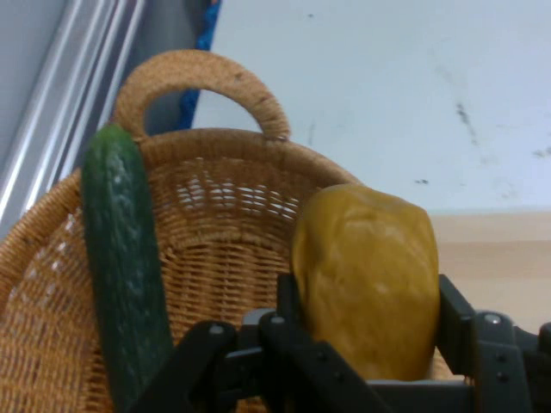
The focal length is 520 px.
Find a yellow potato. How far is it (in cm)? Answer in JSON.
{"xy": [366, 279], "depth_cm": 15.2}
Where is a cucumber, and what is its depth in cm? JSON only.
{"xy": [125, 268], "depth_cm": 27.4}
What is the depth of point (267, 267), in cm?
35.1
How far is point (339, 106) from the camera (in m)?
0.421
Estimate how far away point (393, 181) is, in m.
0.385
